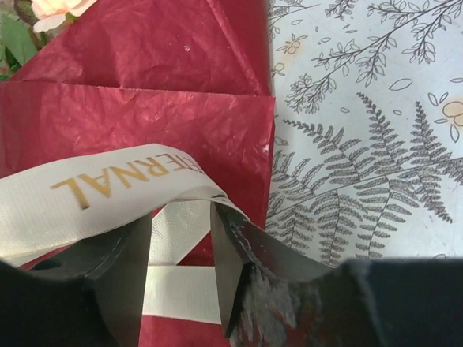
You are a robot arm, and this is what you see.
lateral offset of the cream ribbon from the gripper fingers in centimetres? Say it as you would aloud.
left by three centimetres

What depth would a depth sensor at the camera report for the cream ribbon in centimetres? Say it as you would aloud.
ten centimetres

